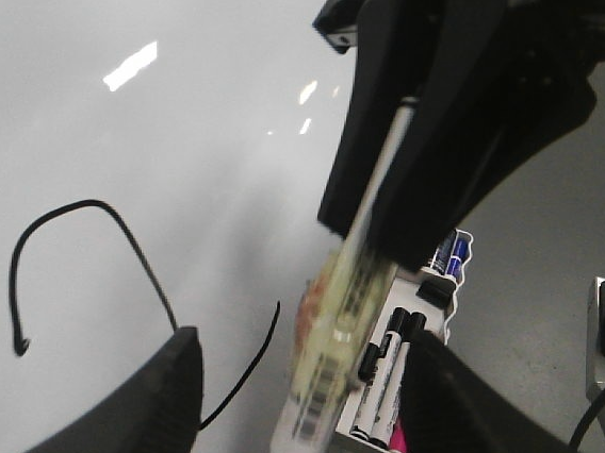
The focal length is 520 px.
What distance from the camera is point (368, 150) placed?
16.1 centimetres

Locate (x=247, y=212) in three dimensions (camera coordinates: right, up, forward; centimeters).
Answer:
(-2.9, 0.8, 28.1)

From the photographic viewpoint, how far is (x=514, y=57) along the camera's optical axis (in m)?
0.133

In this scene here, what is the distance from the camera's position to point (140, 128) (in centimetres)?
24.2

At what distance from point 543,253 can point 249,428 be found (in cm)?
125.1

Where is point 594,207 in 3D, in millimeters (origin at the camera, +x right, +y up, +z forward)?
(799, 51, 1445)

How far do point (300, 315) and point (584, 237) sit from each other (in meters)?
1.406

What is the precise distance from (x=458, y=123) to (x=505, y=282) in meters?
1.231

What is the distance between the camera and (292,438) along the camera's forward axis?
0.151 m

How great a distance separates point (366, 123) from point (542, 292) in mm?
1236

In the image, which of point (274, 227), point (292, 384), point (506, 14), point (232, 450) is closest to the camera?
point (506, 14)

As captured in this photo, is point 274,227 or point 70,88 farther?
point 274,227

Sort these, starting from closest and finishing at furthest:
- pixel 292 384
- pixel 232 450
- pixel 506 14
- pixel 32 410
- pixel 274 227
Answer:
pixel 506 14 → pixel 292 384 → pixel 32 410 → pixel 232 450 → pixel 274 227

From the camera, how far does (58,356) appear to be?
192 millimetres

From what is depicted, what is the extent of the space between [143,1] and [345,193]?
0.545ft

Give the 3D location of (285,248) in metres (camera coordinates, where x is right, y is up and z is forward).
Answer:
(-0.009, -0.012, 0.297)

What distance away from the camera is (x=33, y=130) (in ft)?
0.671

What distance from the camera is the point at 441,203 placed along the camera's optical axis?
0.143 metres

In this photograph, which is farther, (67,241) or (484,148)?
(67,241)

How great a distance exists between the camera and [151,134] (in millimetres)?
246

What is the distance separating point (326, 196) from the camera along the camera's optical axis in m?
0.168

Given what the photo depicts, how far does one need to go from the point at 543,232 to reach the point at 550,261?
10.4 centimetres
